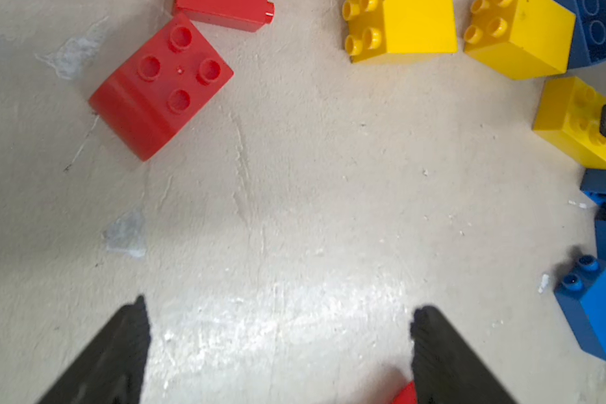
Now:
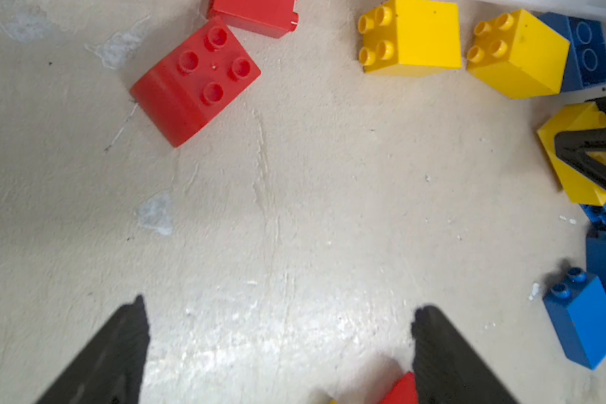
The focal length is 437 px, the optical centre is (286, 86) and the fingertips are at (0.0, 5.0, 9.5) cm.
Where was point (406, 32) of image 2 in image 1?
[394, 17]
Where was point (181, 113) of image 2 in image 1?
[147, 124]
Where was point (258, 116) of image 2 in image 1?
[235, 119]
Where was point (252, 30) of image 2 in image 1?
[224, 25]
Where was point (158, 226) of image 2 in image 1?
[130, 248]
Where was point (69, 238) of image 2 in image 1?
[29, 269]
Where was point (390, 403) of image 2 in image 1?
out of view
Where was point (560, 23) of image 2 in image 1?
out of view
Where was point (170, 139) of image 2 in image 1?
[137, 152]
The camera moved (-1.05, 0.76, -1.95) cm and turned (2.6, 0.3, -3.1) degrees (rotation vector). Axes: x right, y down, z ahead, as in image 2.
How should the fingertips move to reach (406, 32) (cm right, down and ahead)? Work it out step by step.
Same point in image 1: (394, 17)
Lens distortion: small
Without the rotation = (394, 17) rotated by (-2.6, -0.3, 3.1) degrees = (394, 43)
Parallax in x = 394 - 406 = -12 px
Pixels from centre = 394 - 286 = 108 px
Depth = (focal length * move right - pixels from centre * move ahead) / parallax = (437 * (-1.05) - 108 * (-1.95)) / (-12) = (-458.85 - (-210.6)) / (-12) = -248.25 / (-12) = 20.7 cm
Right of the camera ~ 5.7 cm
Down from the camera ~ -2.4 cm
From the fingertips = (right, down, depth) - fingertips = (5.7, -2.4, 20.7) - (0.0, 5.0, 9.5) = (5.7, -7.4, 11.2) cm
Between the fingers? no
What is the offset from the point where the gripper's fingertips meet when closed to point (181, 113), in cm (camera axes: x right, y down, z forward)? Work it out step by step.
Same point in image 1: (147, 124)
Lens distortion: small
Without the rotation = (147, 124) rotated by (-2.6, -0.3, 3.1) degrees = (141, 136)
Parallax in x = 141 - 181 = -40 px
Pixels from centre = 141 - 286 = -145 px
Depth = (focal length * move right - pixels from centre * move ahead) / parallax = (437 * (-1.05) - (-145) * (-1.95)) / (-40) = (-458.85 - 282.75) / (-40) = -741.6 / (-40) = 18.5 cm
Right of the camera = (x - centre x) * depth / focal length = (181 - 286) * 18.5 / 437 = -4.4 cm
Down from the camera = (y - centre y) * depth / focal length = (113 - 86) * 18.5 / 437 = 1.1 cm
From the fingertips = (right, down, depth) - fingertips = (-4.4, 1.1, 18.5) - (0.0, 5.0, 9.5) = (-4.4, -3.9, 9.0) cm
Between the fingers? no
